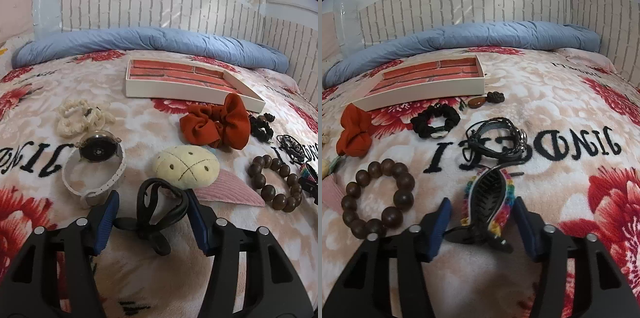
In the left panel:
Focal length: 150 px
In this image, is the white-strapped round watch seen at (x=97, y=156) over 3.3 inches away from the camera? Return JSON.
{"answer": true}

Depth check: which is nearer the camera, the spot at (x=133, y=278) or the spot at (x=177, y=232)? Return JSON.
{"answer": "spot at (x=133, y=278)"}

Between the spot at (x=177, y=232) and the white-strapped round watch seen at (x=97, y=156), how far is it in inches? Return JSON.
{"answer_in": 4.3}

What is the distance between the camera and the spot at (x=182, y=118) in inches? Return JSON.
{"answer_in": 7.9}

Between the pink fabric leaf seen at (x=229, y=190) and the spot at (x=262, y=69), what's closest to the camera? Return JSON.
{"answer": "pink fabric leaf seen at (x=229, y=190)"}

